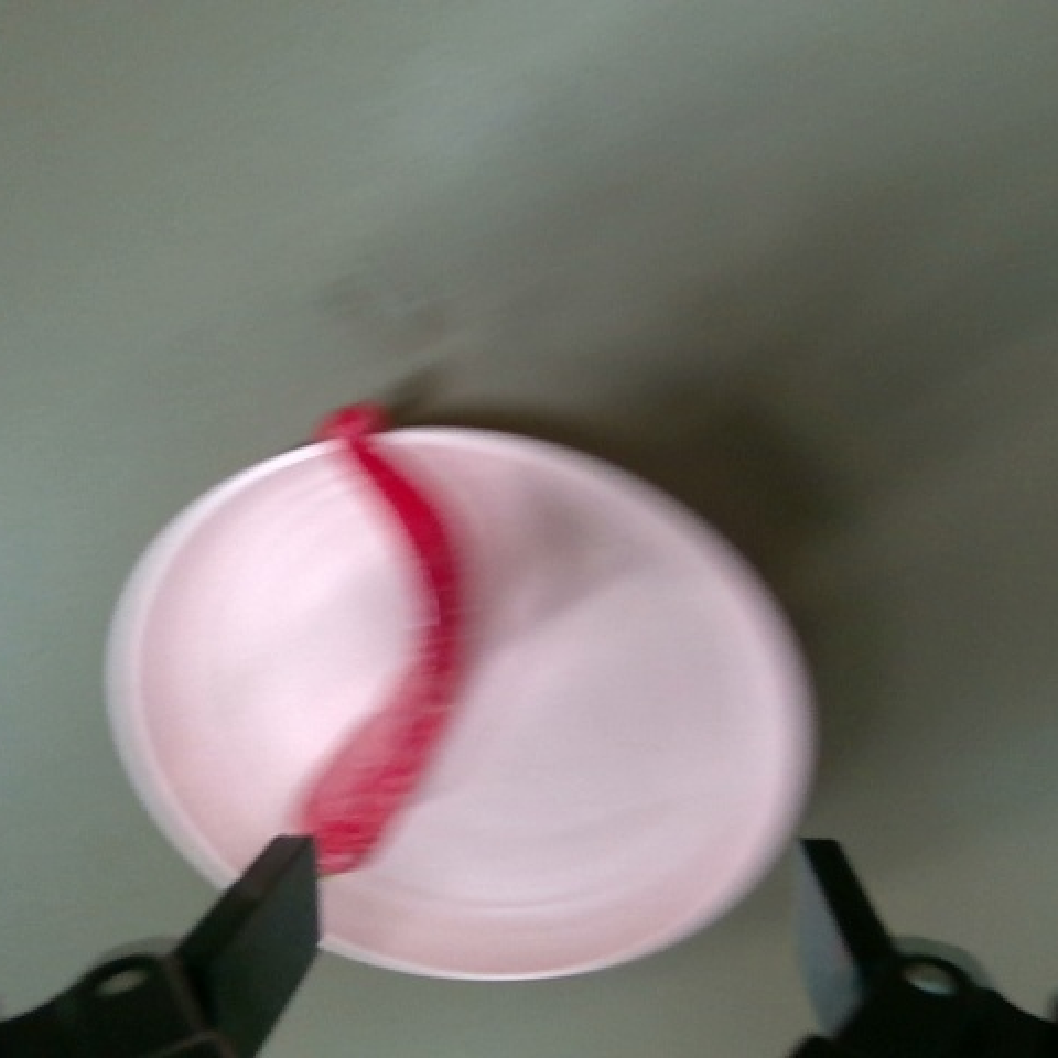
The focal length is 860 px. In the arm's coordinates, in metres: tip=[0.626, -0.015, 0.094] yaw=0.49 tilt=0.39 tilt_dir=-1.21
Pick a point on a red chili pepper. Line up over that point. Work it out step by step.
Red chili pepper: at (439, 646)
Where the gripper would land: (594, 592)
Offset right in the picture ≈ -0.049 m
Offset up in the picture ≈ -0.020 m
Picture right, in the arm's axes = (cos(yaw), sin(yaw)) = (cos(0.49), sin(0.49)) = (0.882, 0.471)
Picture up, in the arm's axes = (-sin(yaw), cos(yaw)) = (-0.471, 0.882)
Move = offset right × picture right + offset up × picture up = -0.049 × (0.882, 0.471) + (-0.020) × (-0.471, 0.882) = (-0.034, -0.041) m
Target = tip + move = (0.626, -0.015) + (-0.034, -0.041) = (0.592, -0.056) m
Length of the move = √((-0.034)² + (-0.041)²) = 0.053 m
Lined up before moving (within 0.02 m)? 0.053 ≥ 0.02, so no
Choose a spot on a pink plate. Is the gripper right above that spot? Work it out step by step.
Pink plate: at (607, 726)
Where the gripper would land: (594, 592)
Offset right in the picture ≈ 0.003 m
Offset up in the picture ≈ -0.050 m
Picture right, in the arm's axes = (cos(yaw), sin(yaw)) = (cos(0.49), sin(0.49)) = (0.882, 0.471)
Picture up, in the arm's axes = (-sin(yaw), cos(yaw)) = (-0.471, 0.882)
Move = offset right × picture right + offset up × picture up = 0.003 × (0.882, 0.471) + (-0.050) × (-0.471, 0.882) = (0.026, -0.043) m
Target = tip + move = (0.626, -0.015) + (0.026, -0.043) = (0.652, -0.058) m
Length of the move = √(0.026² + (-0.043)²) = 0.050 m
Lined up (within 0.02 m)? 0.050 ≥ 0.02, so no
